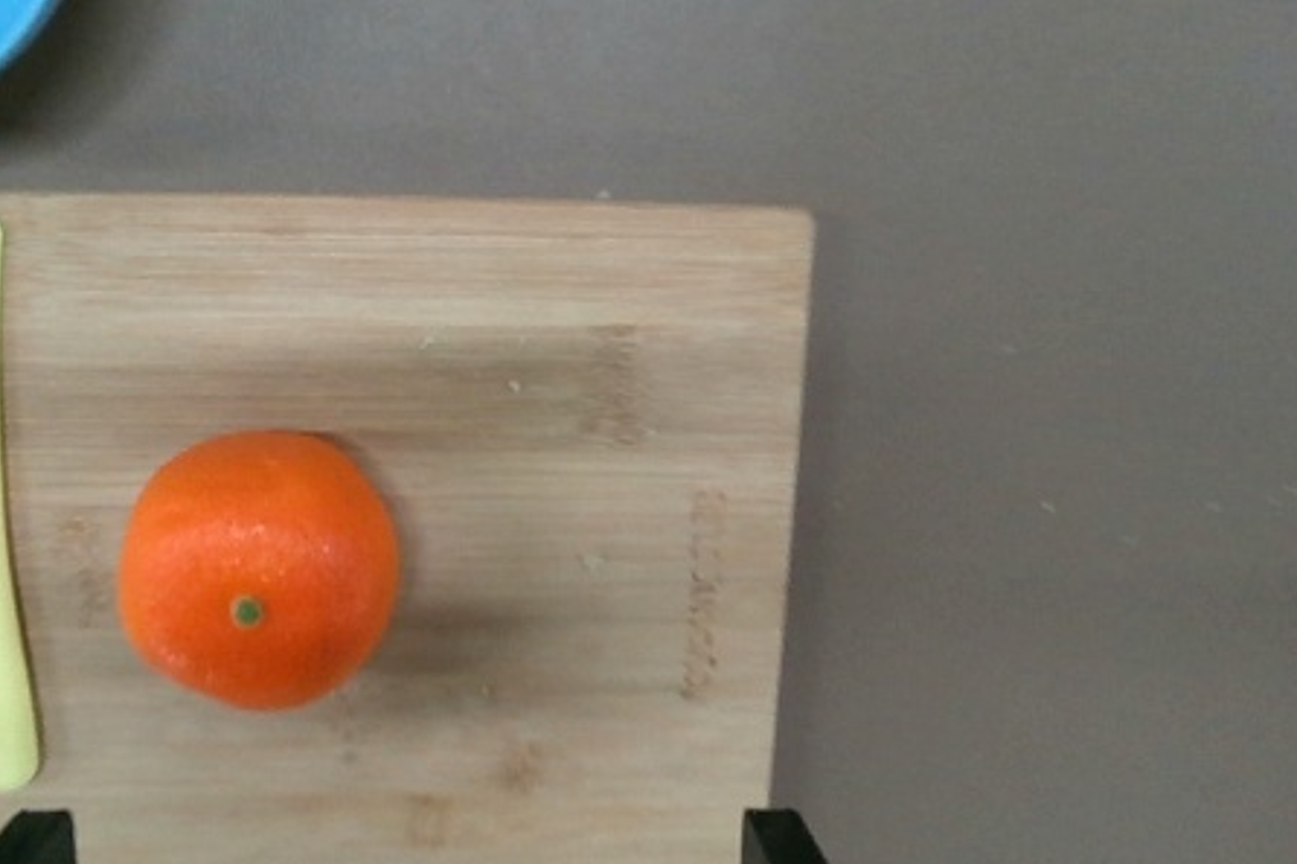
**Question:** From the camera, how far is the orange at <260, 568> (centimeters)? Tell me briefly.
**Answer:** The orange at <260, 568> sits about 27.9 centimeters away.

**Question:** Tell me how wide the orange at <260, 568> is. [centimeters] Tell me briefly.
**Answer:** Something like 7.3 centimeters.

